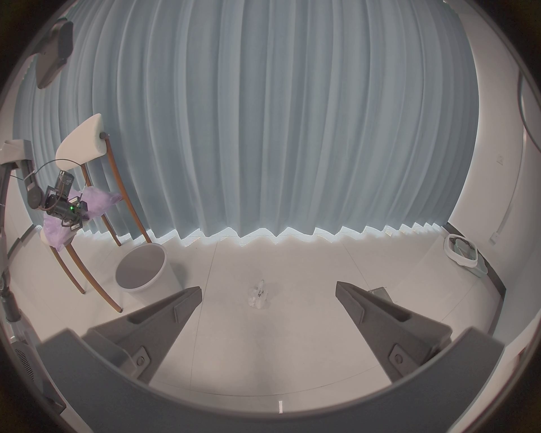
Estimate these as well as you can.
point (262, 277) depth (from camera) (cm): 66.9
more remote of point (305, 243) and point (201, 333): point (305, 243)
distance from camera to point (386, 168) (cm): 68.6
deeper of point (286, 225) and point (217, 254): point (286, 225)
